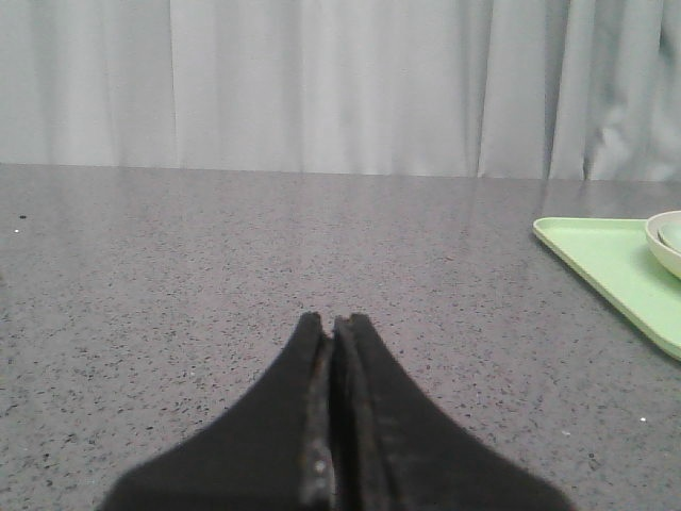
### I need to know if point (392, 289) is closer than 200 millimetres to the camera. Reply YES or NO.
NO

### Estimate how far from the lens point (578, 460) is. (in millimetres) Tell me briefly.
Its depth is about 234 millimetres.

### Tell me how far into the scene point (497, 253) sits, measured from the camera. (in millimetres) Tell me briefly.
Its depth is about 474 millimetres.

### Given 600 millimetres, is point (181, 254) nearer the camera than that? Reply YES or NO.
YES

